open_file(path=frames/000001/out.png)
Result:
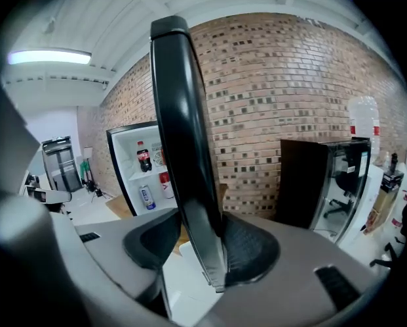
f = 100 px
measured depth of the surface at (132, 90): 40.0 inches.
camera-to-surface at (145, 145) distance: 19.7 inches.
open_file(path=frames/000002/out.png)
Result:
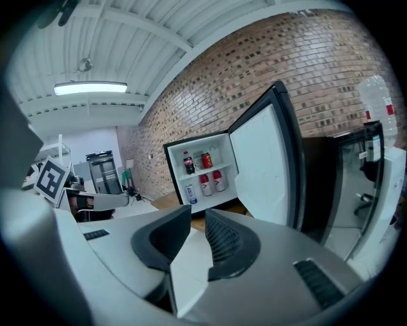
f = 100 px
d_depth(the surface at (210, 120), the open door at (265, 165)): 31.4 inches.
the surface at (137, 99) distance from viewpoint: 71.0 inches.
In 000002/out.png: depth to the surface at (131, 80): 52.8 inches.
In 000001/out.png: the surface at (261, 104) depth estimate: 25.4 inches.
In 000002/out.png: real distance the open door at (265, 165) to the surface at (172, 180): 18.2 inches.
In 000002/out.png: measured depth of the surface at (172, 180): 20.9 inches.
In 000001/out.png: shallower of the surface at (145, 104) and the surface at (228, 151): The surface at (228, 151).
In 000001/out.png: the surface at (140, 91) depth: 38.3 inches.
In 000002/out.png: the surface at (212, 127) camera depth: 42.9 inches.
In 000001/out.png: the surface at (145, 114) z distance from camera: 41.0 inches.
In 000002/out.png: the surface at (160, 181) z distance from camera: 85.7 inches.
